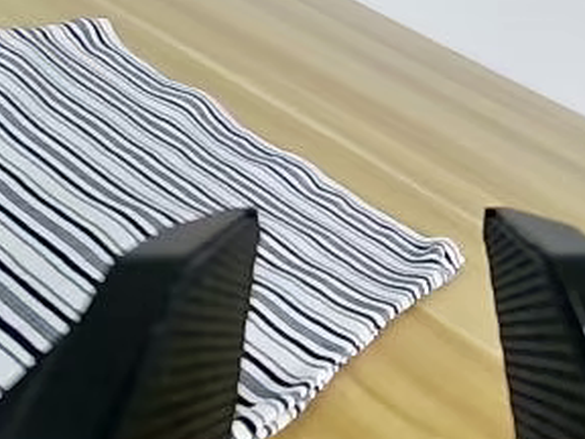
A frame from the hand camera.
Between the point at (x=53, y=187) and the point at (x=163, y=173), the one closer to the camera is the point at (x=53, y=187).
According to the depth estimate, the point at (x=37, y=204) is 245mm from the camera.
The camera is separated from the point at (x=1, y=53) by 325mm.
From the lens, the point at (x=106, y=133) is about 306mm away.
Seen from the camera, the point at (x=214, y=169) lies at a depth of 313mm.
